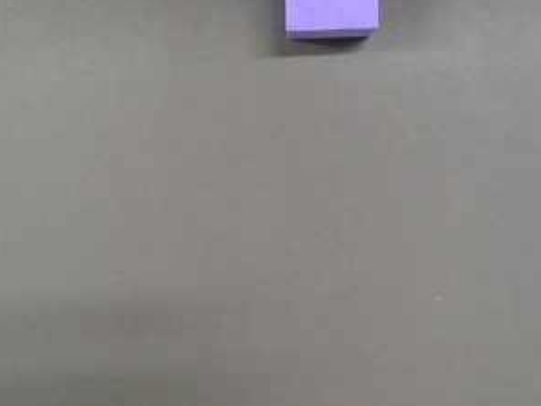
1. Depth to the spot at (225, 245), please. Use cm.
56.1
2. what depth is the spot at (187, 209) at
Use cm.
55.9
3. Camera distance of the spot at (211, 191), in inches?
21.9
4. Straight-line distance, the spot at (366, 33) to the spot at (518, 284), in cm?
22.7
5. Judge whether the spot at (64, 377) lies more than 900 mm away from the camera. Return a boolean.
False
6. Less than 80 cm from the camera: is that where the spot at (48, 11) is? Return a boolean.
True
